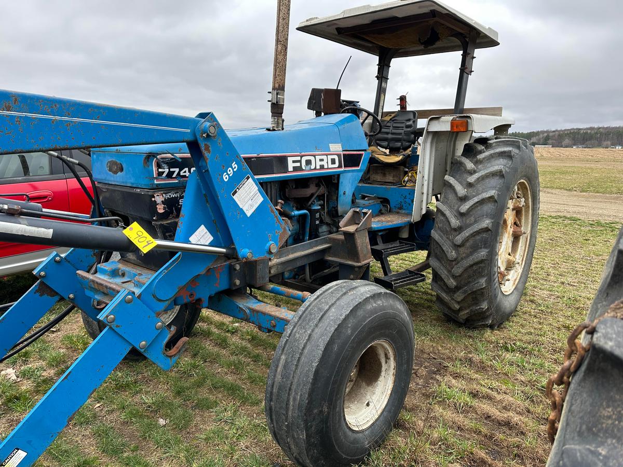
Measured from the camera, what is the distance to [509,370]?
123 inches

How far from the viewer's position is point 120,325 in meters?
1.97

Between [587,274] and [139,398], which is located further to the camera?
[587,274]

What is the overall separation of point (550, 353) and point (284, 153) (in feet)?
8.09

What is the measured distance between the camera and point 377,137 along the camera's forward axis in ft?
14.9

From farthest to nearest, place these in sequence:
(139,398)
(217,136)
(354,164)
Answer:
(354,164) → (139,398) → (217,136)

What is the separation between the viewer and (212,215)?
2.28 meters

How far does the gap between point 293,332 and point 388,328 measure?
21.0 inches

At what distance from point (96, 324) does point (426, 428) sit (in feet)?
7.31

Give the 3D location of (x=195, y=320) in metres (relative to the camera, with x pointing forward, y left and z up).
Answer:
(3.50, 0.90, -0.67)

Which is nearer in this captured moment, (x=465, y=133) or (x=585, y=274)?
(x=465, y=133)

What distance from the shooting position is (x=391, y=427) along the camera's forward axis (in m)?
2.42

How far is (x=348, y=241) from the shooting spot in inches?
125

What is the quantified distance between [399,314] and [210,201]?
1.12 meters

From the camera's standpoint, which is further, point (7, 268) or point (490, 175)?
point (7, 268)

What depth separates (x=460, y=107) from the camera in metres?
4.31

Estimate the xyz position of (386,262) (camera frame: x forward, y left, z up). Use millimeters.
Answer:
(3686, -612, -239)

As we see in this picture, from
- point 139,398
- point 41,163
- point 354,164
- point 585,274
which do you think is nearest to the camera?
point 139,398

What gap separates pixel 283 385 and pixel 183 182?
130 centimetres

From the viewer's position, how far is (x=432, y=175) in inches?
152

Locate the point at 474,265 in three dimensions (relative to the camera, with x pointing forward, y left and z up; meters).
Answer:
(3.21, -1.16, -0.23)

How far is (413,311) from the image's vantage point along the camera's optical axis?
165 inches

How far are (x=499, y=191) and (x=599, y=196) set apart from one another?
13976mm
